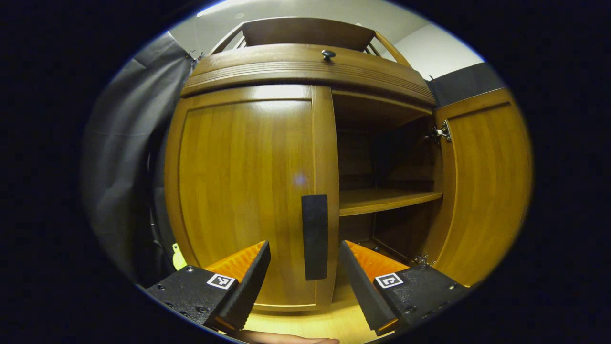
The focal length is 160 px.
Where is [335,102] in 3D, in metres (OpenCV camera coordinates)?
(0.056, -0.148, 0.246)

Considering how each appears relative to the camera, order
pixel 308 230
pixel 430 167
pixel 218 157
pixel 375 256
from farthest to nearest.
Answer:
pixel 430 167 > pixel 218 157 > pixel 308 230 > pixel 375 256

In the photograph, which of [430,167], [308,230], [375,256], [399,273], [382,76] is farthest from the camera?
[430,167]

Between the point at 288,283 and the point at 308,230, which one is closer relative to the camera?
the point at 308,230

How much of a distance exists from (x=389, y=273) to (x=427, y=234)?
1.122 feet

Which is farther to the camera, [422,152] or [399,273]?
[422,152]

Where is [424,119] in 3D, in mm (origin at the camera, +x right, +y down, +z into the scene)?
(296, -155, 269)

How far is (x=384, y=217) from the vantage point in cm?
50.6

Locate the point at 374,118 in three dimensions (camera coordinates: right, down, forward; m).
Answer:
(0.173, -0.157, 0.327)

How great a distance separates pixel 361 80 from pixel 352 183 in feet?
1.368

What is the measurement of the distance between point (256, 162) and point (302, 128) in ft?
0.253

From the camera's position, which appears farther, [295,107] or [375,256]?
[295,107]

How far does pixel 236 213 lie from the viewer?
175 mm

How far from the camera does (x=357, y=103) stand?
243mm

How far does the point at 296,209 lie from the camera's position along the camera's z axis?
7.22 inches

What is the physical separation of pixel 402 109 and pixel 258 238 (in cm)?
36.8

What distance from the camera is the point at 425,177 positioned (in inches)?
11.70

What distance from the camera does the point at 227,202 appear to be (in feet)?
0.570

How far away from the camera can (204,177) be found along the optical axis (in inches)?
6.70

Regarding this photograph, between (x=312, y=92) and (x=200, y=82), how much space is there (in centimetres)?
19.9

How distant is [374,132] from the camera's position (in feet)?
1.570

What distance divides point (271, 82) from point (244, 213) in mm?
215

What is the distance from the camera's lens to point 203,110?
0.564 feet
